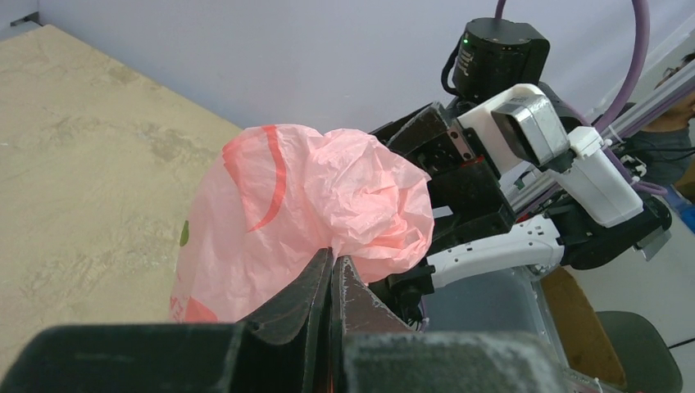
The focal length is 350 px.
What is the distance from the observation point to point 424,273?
533mm

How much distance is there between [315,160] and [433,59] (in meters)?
0.580

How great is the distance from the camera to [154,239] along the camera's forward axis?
49.8cm

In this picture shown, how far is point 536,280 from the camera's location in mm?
1001

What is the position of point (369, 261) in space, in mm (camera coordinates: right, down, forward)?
(7, 26, 149)

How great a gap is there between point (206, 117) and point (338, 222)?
2.196ft

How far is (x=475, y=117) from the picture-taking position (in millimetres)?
257

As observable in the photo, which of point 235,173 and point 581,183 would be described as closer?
point 235,173

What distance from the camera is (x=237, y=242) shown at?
159mm

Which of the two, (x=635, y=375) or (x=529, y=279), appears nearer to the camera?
(x=529, y=279)

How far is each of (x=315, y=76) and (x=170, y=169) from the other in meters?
0.318

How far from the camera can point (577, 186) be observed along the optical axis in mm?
417

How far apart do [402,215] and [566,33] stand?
2.171 feet

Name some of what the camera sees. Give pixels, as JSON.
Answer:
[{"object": "pink film", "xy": [302, 193]}]

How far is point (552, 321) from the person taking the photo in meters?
0.929

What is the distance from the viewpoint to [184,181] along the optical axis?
590mm

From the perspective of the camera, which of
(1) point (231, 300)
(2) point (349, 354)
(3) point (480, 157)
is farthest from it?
(3) point (480, 157)

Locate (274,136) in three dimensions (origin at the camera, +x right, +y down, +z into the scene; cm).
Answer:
(-3.5, -2.8, 15.8)
